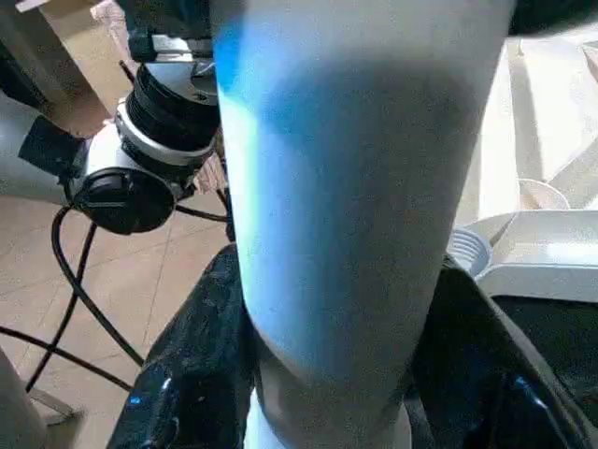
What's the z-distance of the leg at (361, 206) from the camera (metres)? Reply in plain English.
Roughly 0.053 m from the viewpoint.
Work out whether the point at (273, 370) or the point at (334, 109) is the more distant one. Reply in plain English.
The point at (273, 370) is further.
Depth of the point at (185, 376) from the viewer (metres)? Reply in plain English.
That's 0.058 m.
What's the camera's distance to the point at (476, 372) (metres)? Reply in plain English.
0.065 m from the camera.
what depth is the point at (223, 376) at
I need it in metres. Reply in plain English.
About 0.061 m.
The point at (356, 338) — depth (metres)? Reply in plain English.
Around 0.067 m.
